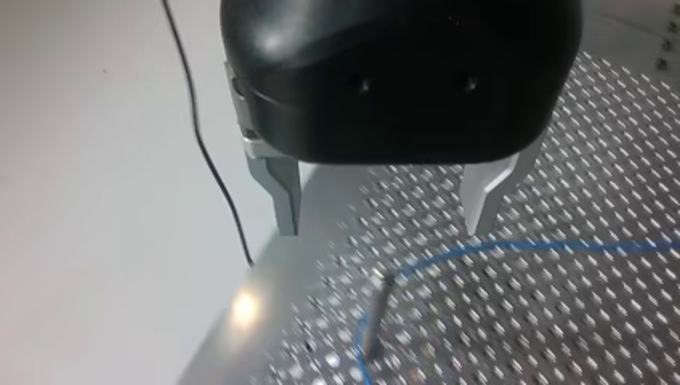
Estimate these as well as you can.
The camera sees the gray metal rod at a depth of 31.6 centimeters.
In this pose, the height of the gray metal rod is 15.7 centimeters.
